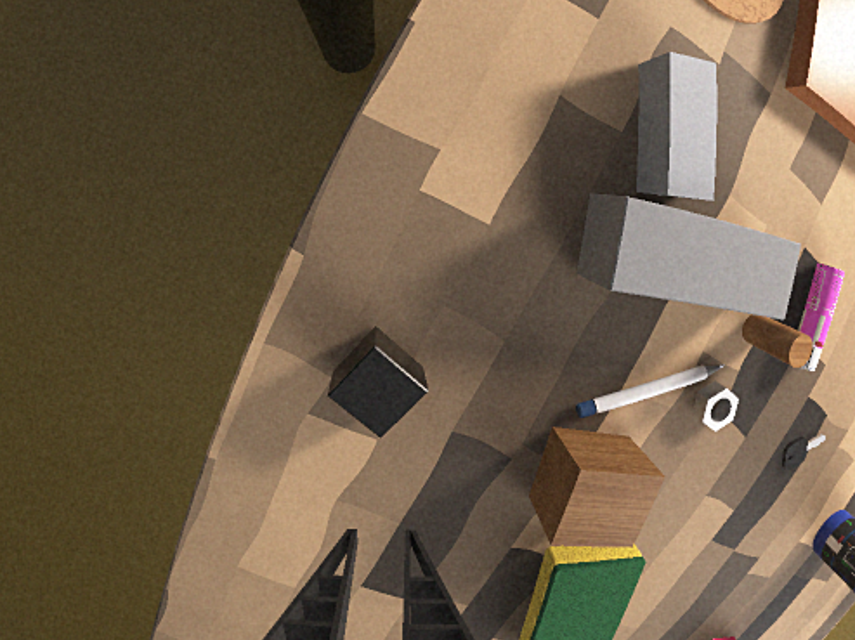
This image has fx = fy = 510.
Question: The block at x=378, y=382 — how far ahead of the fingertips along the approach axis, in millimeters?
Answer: 95 mm

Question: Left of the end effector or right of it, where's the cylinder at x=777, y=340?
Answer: Right

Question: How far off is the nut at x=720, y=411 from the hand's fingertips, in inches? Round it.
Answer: 10 in

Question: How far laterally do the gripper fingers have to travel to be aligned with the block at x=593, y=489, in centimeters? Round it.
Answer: Right by 10 cm

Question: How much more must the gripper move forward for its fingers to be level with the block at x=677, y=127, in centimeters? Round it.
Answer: 10 cm

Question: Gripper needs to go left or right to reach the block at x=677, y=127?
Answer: Right

